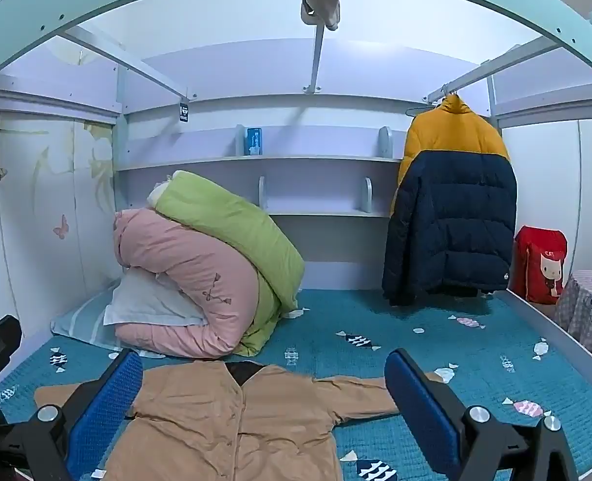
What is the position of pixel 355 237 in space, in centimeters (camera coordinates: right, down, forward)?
(27.6, -1.6, 137.7)

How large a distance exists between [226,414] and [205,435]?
0.082 metres

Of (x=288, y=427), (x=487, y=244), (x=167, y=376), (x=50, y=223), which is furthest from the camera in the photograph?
(x=487, y=244)

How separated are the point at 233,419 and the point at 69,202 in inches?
39.88

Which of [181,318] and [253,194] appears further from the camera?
[253,194]

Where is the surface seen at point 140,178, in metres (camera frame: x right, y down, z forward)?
(-0.755, -0.321, 1.314)

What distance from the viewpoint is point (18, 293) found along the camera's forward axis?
652mm

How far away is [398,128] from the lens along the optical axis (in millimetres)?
1270

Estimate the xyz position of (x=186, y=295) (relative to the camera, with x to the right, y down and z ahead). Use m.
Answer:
(-0.331, 0.164, 0.859)

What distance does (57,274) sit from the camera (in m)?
0.862

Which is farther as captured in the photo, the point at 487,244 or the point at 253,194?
the point at 253,194

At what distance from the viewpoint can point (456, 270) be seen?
3.471 feet

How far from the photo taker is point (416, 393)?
0.286ft

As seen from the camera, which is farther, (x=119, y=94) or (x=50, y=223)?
(x=119, y=94)

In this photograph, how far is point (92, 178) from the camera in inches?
42.34

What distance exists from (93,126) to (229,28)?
0.775 meters

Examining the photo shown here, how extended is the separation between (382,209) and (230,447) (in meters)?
1.104

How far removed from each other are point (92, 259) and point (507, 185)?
173.4 cm

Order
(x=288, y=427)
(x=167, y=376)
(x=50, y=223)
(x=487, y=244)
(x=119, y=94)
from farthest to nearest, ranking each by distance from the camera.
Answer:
(x=119, y=94), (x=487, y=244), (x=50, y=223), (x=167, y=376), (x=288, y=427)

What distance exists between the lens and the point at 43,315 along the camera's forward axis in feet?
2.498

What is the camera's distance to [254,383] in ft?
2.332

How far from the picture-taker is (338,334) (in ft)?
3.319

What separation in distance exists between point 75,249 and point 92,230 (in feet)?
0.463
